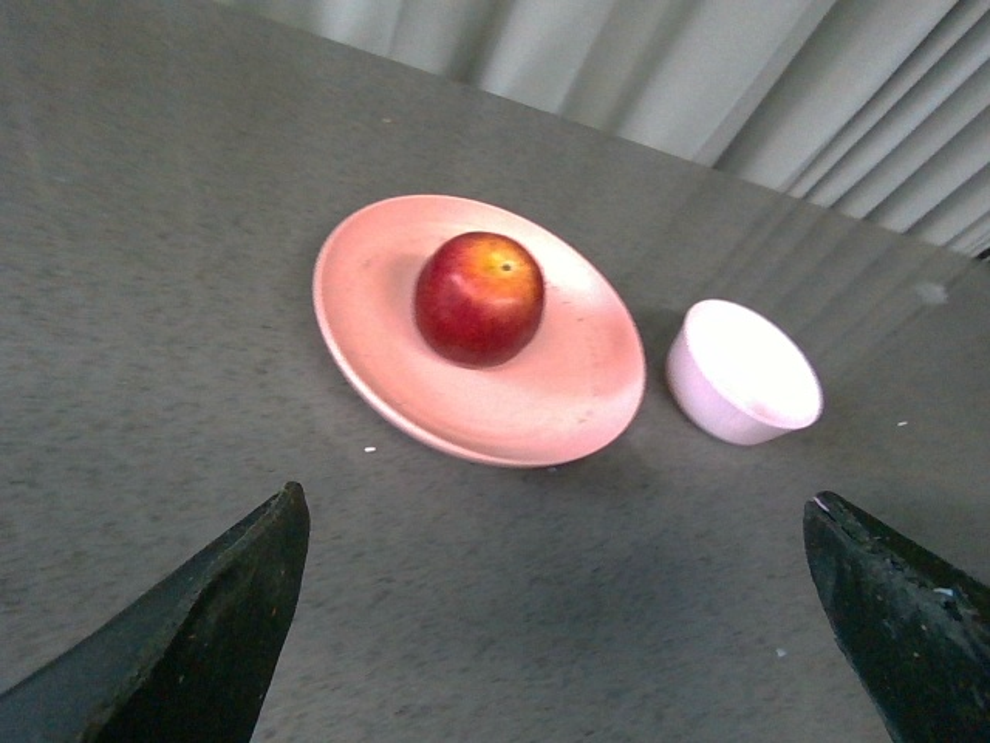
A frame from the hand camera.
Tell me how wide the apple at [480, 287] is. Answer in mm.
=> about 74 mm
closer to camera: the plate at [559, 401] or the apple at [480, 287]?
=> the apple
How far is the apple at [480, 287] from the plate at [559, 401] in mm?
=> about 99 mm
